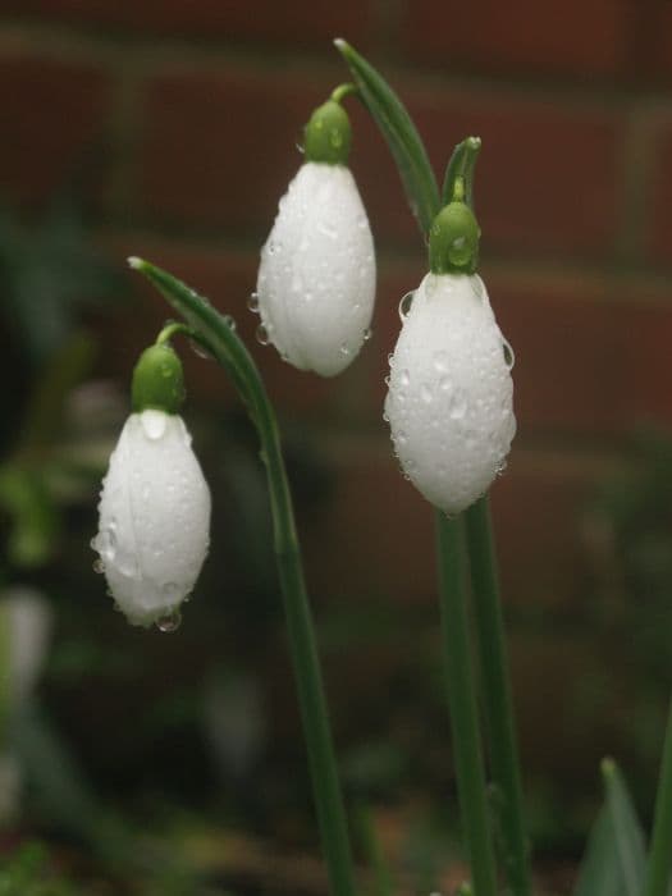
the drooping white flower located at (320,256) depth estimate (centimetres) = 23.4
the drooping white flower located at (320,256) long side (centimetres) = 2.5
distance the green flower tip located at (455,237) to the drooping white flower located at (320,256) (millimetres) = 17
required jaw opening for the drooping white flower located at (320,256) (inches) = 0.4
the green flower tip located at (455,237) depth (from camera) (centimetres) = 22.2
